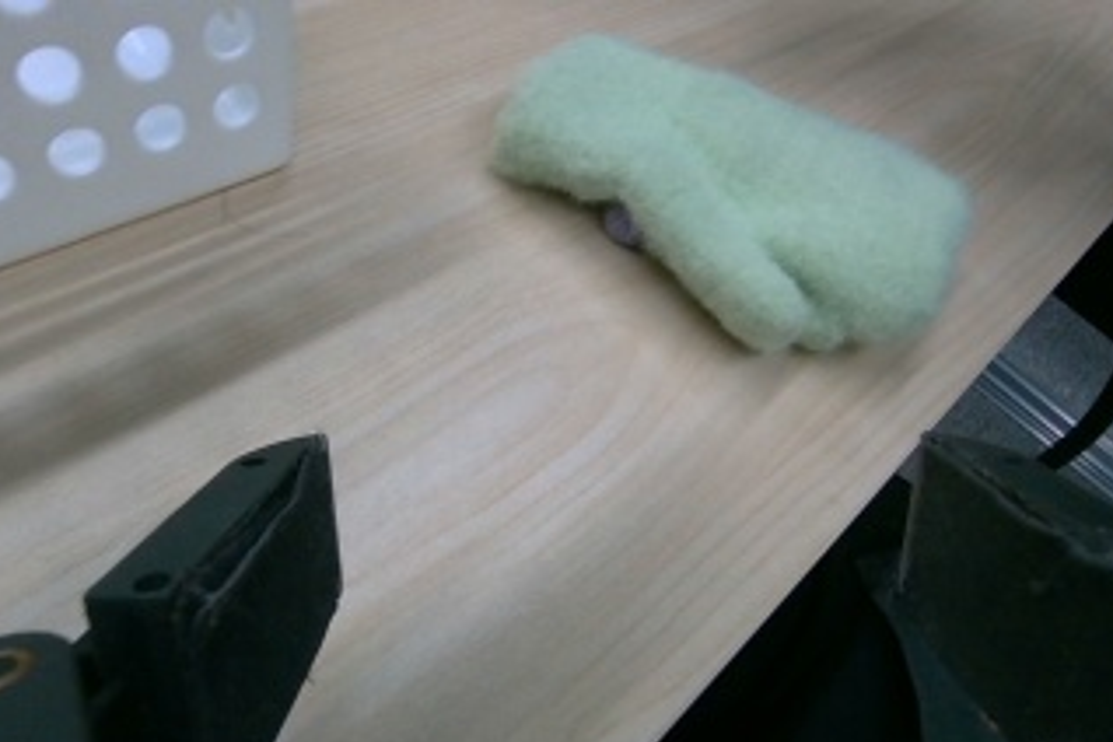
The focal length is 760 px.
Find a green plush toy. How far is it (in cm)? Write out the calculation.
Pixel: (796, 218)
Edge pixels: (501, 114), (942, 293)
Size in pixels = sqrt((942 - 501)^2 + (293 - 114)^2) = 476 px
Actual size ≈ 10.9 cm
Depth = focal length * actual size / size in pixels = 760 * 10.9 / 476 = 17.4 cm
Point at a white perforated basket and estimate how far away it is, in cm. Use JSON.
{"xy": [36, 117], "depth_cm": 12.2}
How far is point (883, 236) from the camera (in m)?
0.170
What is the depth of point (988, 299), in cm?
21.0
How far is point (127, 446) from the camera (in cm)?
12.8
